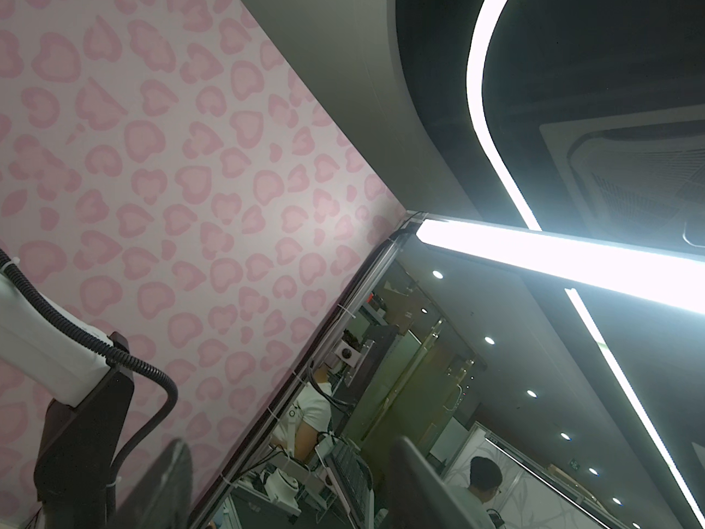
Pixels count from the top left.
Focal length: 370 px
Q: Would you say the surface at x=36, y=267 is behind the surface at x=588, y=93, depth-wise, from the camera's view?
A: no
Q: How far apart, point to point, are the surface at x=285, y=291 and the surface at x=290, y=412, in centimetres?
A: 26.7 centimetres
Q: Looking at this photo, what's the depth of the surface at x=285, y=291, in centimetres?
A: 82.6 centimetres
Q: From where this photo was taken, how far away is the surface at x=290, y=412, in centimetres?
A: 85.5 centimetres
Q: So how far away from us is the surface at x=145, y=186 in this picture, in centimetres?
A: 62.1 centimetres
